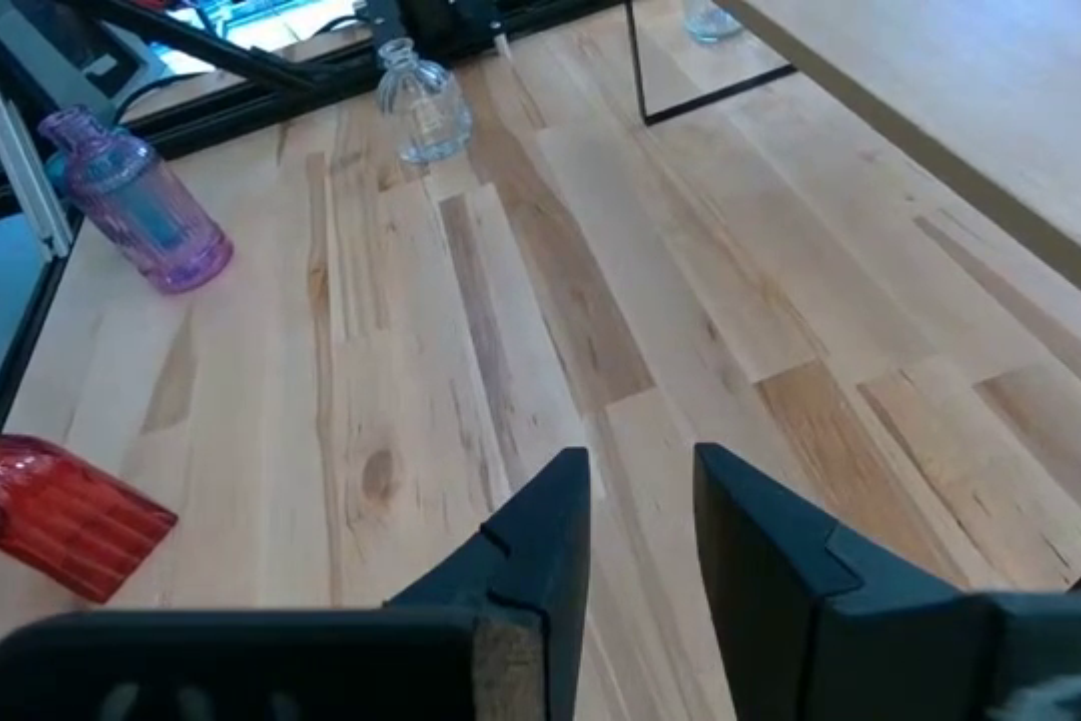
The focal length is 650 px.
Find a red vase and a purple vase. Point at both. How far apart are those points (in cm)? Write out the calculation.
Red vase: at (51, 509), depth ≈ 29.7 cm
Purple vase: at (125, 189), depth ≈ 42.8 cm
Offset in the image plane ≈ 19.2 cm
Depth offset = 42.8 - 29.7 = 13.1 cm
Straight-line distance = √(offset in the image plane² + depth offset²) = √(19.2² + 13.1²) = 23.2 cm
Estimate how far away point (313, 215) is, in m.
0.51
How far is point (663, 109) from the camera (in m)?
0.51
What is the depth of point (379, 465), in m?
0.35
